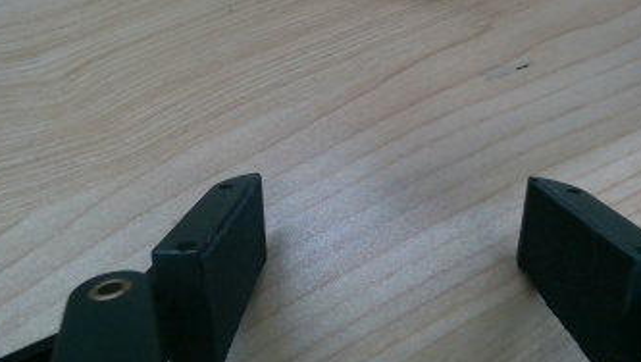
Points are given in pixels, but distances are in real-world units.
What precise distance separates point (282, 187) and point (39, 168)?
7.0 cm

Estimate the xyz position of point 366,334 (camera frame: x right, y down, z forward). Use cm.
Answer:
(1.1, 3.6, 9.7)

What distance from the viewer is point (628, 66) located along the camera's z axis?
5.21 inches

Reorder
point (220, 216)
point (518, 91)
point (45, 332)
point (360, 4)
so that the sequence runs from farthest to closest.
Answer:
point (360, 4) > point (518, 91) > point (45, 332) > point (220, 216)

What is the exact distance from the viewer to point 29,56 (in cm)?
14.8

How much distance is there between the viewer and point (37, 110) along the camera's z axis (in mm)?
136

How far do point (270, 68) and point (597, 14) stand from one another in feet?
0.396

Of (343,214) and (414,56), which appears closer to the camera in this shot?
(343,214)

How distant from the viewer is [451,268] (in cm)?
10.3

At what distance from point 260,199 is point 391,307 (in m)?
0.041

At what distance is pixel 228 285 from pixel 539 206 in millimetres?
62

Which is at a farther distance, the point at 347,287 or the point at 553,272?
the point at 347,287

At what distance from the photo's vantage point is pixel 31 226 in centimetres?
11.6

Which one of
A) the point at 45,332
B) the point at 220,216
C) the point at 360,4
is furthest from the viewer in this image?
the point at 360,4

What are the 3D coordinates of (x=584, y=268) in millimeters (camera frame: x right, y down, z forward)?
(46, 15, 69)

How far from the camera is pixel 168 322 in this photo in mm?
67

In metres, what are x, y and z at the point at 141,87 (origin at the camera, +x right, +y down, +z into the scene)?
(-0.057, -0.030, 0.139)

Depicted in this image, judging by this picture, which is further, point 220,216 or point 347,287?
point 347,287

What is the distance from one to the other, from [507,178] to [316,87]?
0.065 m

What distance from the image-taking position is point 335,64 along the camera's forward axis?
139mm

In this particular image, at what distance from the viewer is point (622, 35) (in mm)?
139

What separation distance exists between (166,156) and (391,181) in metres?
0.065

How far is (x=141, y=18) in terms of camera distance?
15.5 cm
